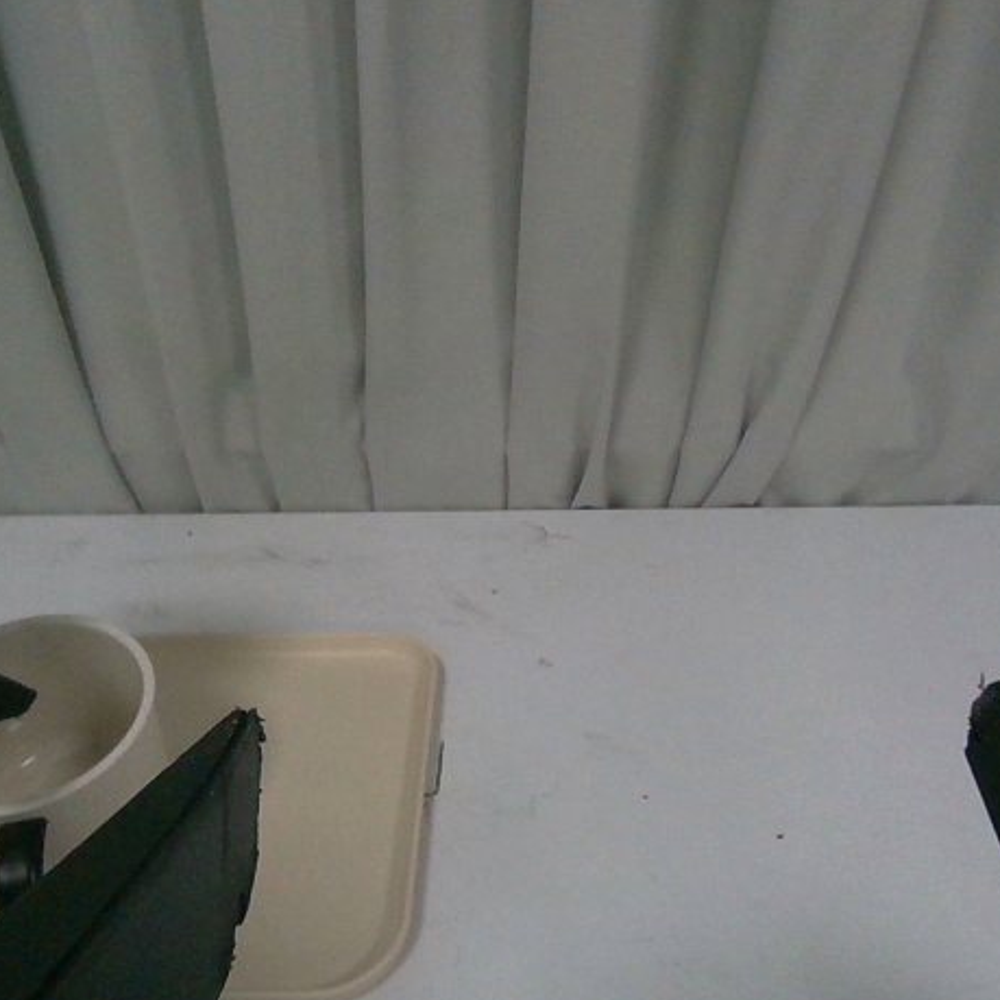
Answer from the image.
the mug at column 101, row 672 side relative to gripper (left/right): Left.
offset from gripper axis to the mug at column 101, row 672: Left 7.7 inches, down 7.4 inches.
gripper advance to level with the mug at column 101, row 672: 9.0 inches.
